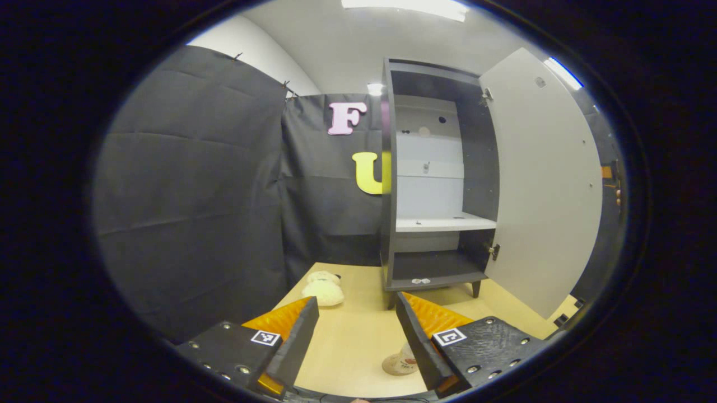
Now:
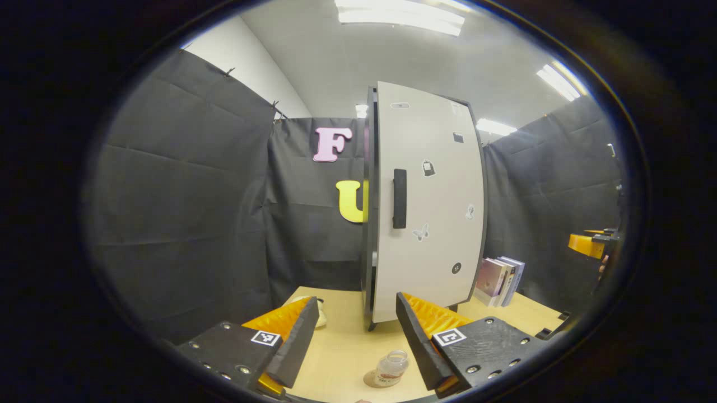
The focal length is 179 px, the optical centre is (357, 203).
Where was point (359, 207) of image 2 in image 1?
[378, 178]
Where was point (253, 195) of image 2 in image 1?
[268, 169]
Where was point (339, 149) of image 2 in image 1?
[354, 122]
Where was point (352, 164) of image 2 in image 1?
[368, 137]
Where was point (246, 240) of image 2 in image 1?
[260, 216]
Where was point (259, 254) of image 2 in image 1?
[273, 230]
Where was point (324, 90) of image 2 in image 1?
[334, 68]
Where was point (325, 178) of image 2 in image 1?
[341, 151]
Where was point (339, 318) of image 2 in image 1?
[357, 295]
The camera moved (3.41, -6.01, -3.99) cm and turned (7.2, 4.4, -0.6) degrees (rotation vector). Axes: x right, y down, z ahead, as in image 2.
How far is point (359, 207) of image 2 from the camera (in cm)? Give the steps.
In image 1: (378, 178)
Lens distortion: small
With the camera's turn undone = (378, 178) rotated by (-7.2, -4.4, 0.6) degrees = (364, 201)
Shift in y = 201 - 207 = -6 px, too small to triangulate
Estimated depth ≈ 120.5 cm
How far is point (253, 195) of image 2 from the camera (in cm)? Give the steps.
In image 1: (268, 169)
Lens distortion: too large to triangulate
Estimated depth ≈ 101.0 cm
